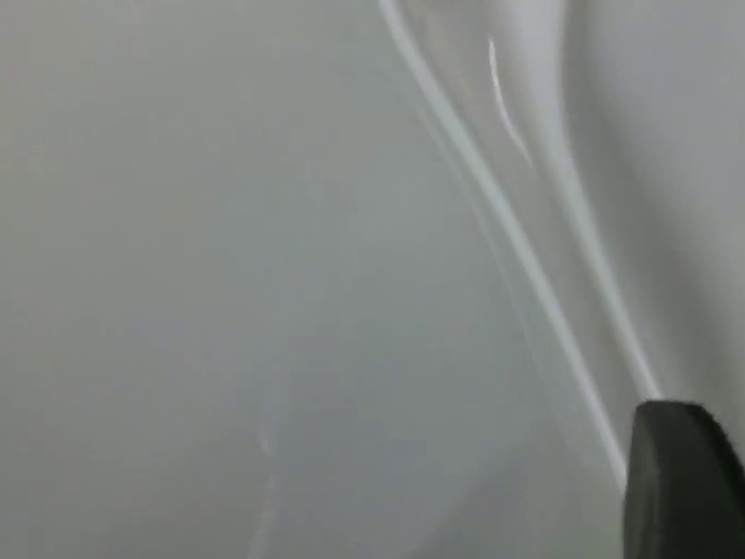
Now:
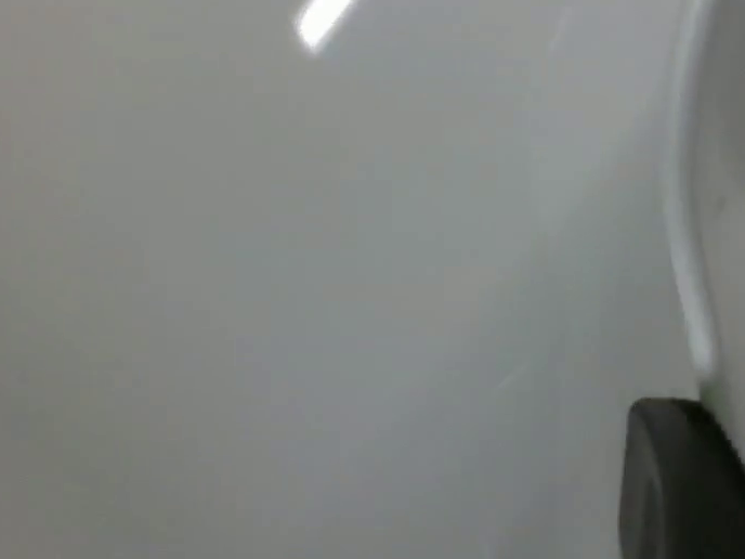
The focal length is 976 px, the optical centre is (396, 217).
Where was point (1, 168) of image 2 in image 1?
out of view
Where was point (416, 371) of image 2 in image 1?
[166, 156]
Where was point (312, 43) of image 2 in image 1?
out of view
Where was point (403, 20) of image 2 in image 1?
out of view
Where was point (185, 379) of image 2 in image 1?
out of view
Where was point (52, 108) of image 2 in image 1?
out of view
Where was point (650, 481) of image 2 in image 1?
on the gripper
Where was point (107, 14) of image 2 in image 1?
out of view
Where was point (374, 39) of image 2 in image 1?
out of view
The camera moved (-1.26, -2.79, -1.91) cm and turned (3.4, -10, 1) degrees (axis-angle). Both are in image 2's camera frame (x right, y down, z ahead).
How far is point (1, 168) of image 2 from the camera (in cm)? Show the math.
In image 1: out of view, so can't triangulate
Depth by eye ≈ 17.3 cm
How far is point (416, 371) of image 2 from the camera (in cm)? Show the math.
In image 1: (166, 156)
Lens distortion: small
Corrected for the turn = (166, 156) rotated by (-3.4, 10, -1) degrees = (340, 217)
Disparity in y = 217 − 371 = -154 px
Pixels from centre = 217 − 217 = 0 px
Depth = (focal length × move down − pixels from centre × move ahead) ÷ disparity = (976 × (-2.79) − 0 × (-1.91)) ÷ (-154) = (-2723.04 − 0) ÷ (-154) = -2723.04 ÷ (-154) = 17.7 cm
